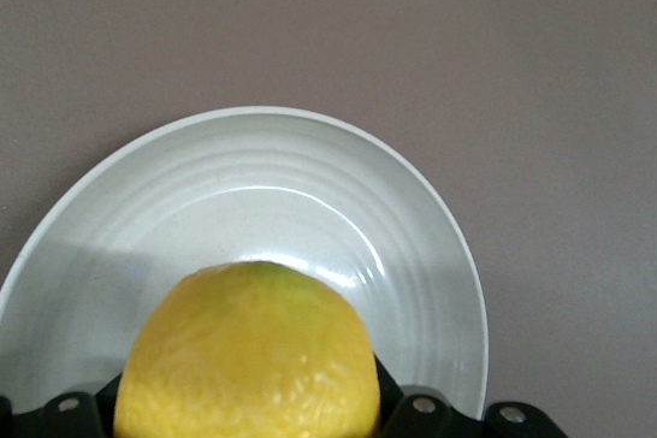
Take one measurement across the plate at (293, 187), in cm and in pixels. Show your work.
True size ≈ 17.3 cm
Edges: (17, 258), (473, 263)
Size in pixels = sqrt((473 - 17)^2 + (263 - 258)^2) = 456 px
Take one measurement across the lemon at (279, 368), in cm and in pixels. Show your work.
True size ≈ 5.6 cm
Edges: (125, 368), (374, 368)
Size in pixels = 374 - 125 = 249 px
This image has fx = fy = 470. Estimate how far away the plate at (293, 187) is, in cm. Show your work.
Distance = focal length * true size / size in pixels = 470 * 17.3 / 456 = 17.8 cm
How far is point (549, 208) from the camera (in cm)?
26.2
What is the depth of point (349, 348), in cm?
10.4
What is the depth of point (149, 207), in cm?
17.2
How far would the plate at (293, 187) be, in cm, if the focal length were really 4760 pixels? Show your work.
Distance = focal length * true size / size in pixels = 4760 * 17.3 / 456 = 180.6 cm
